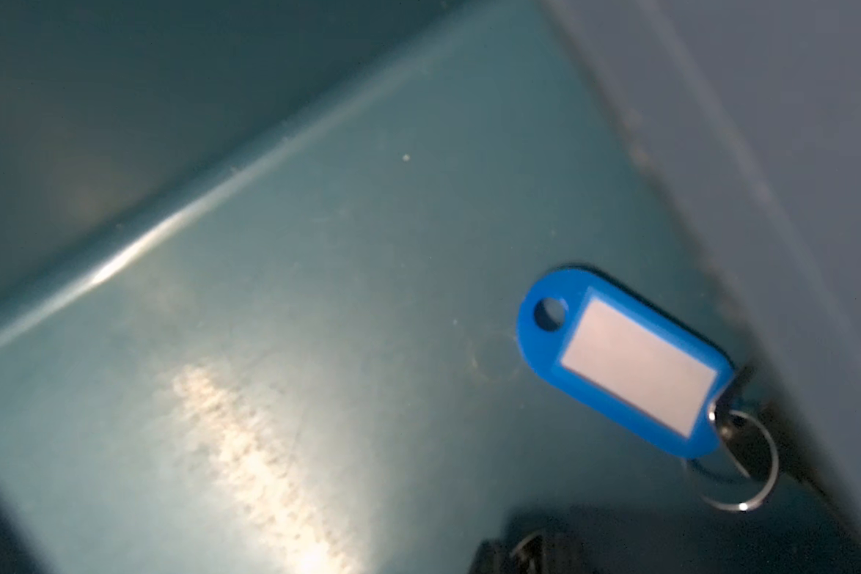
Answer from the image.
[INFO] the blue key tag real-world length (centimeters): 4.2
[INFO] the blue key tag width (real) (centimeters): 2.2
